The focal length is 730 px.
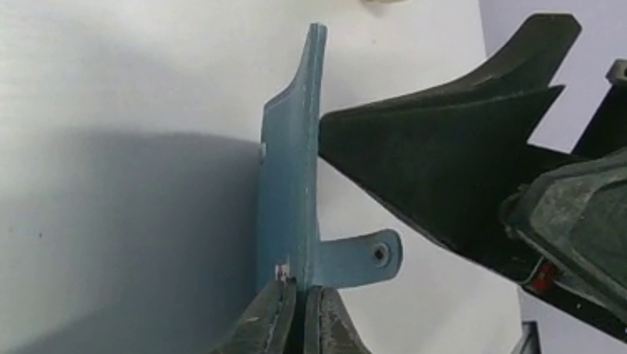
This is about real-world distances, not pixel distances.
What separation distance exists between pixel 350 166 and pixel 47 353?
108 mm

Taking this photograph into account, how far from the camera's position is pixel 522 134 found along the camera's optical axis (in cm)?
26.8

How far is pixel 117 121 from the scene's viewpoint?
217mm

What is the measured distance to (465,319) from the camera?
21.34 inches

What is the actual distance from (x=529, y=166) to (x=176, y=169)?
12.8 cm

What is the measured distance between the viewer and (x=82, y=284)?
7.63 inches

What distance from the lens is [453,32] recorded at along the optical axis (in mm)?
621

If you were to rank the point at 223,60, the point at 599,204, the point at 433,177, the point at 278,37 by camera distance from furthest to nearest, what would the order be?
the point at 278,37
the point at 223,60
the point at 433,177
the point at 599,204

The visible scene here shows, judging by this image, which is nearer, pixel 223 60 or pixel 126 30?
pixel 126 30

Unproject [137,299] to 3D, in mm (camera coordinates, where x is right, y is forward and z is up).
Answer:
(-52, 213, -36)

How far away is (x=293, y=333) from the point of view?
0.380 feet

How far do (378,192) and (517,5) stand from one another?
565 millimetres

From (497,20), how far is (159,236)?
60.9 centimetres

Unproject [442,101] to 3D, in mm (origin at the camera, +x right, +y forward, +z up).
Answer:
(44, 249, 26)

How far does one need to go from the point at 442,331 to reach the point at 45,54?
14.04 inches

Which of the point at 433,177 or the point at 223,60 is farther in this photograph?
the point at 223,60

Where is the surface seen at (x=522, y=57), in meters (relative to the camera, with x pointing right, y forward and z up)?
(0.078, 0.272, 0.044)

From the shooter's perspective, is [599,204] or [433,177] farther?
[433,177]

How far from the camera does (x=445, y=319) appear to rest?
1.635 ft

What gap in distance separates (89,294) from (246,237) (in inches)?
3.38

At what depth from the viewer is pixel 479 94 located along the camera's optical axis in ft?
0.84

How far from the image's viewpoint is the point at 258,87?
0.972ft

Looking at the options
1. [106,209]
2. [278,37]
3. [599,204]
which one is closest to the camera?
[599,204]
